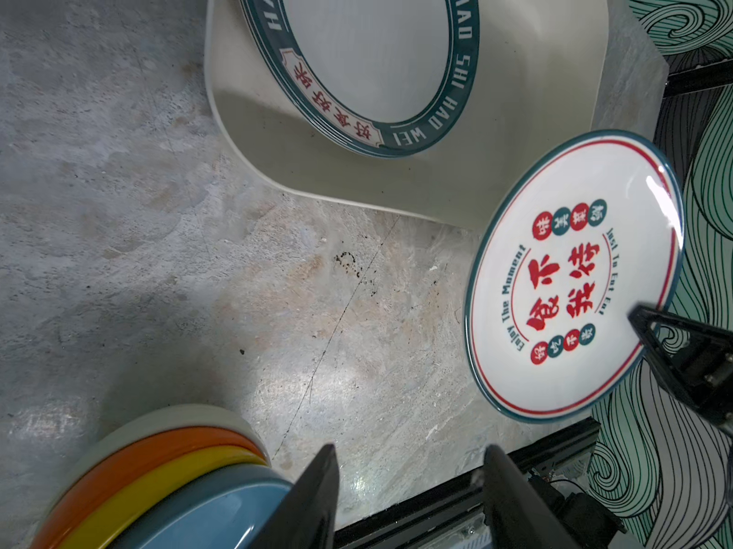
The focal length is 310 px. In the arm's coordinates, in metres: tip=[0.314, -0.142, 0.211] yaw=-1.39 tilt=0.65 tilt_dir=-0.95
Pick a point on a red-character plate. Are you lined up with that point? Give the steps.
Red-character plate: pixel (571, 285)
Spot straight below the gripper: (268, 304)
Gap right in the picture ~ 0.185 m
Gap up in the picture ~ 0.019 m
Picture right, in the arm's axes = (cos(yaw), sin(yaw)) = (cos(-1.39), sin(-1.39)) = (0.180, -0.984)
Picture up, in the arm's axes = (-sin(yaw), cos(yaw)) = (0.984, 0.180)
Move = gap right * picture right + gap up * picture up = 0.185 * (0.180, -0.984) + 0.019 * (0.984, 0.180) = (0.052, -0.179) m
Goal = tip + move = (0.314, -0.142) + (0.052, -0.179) = (0.366, -0.321) m
Distance to move = sqrt(0.052**2 + (-0.179)**2) = 0.186 m
Lined up (within 0.02 m)? 0.186 >= 0.02, so no
